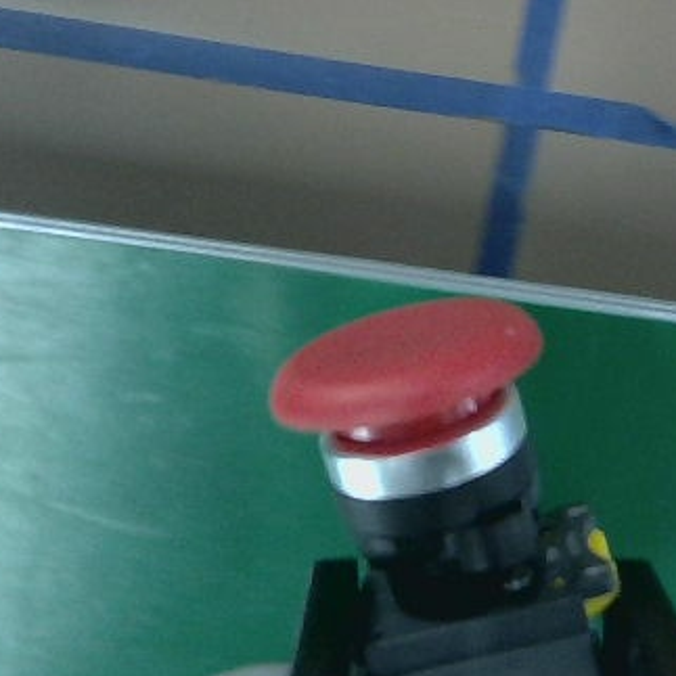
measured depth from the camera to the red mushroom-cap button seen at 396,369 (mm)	137
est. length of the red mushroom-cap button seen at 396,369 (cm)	4
